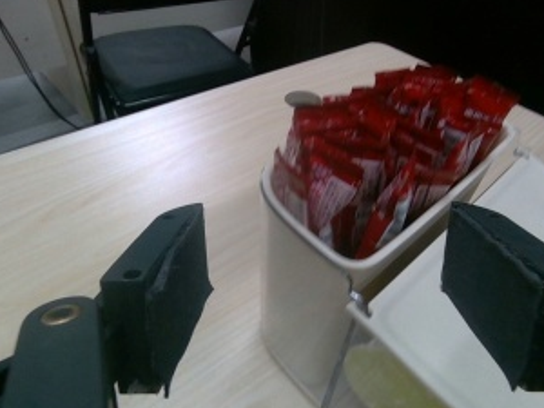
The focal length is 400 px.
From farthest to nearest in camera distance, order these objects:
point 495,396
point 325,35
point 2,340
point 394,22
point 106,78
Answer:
1. point 325,35
2. point 394,22
3. point 106,78
4. point 2,340
5. point 495,396

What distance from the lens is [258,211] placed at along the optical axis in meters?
0.356

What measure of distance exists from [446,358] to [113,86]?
1008 mm

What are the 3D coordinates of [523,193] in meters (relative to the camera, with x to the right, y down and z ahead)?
(0.137, -0.006, 0.208)

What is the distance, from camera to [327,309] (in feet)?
0.554

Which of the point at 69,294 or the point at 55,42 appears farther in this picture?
the point at 55,42

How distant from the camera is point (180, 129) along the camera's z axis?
440 mm

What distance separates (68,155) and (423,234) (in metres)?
0.357

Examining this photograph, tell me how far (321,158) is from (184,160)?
0.257 meters

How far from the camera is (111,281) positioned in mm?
68

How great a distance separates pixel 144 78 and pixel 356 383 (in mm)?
971

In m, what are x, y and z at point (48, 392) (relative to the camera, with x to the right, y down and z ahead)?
(-0.028, 0.024, 0.050)

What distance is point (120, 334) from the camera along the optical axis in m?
0.069

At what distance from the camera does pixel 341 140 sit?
0.169 metres

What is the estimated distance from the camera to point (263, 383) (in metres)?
0.247

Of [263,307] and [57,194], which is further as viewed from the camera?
[57,194]

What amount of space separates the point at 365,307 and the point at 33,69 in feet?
5.049

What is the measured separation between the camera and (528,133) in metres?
0.480

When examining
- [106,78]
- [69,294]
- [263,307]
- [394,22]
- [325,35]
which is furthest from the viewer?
[325,35]

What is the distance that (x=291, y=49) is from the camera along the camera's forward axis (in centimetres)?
166.8

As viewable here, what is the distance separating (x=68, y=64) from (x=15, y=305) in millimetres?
1358

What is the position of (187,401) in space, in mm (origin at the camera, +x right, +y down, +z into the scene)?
(-50, 119, 237)

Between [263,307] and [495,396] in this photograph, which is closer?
[495,396]
